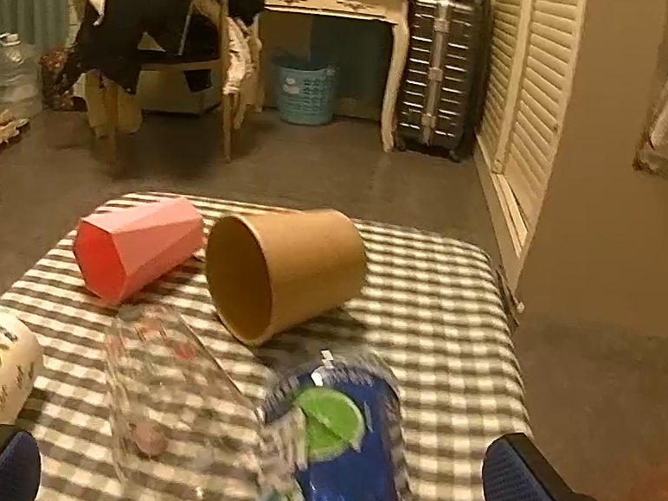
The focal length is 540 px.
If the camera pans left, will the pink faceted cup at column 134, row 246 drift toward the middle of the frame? yes
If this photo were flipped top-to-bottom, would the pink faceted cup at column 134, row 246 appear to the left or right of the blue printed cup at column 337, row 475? left
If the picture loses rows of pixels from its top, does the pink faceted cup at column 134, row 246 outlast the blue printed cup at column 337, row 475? no
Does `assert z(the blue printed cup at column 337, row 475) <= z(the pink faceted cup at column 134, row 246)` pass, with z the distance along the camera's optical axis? yes
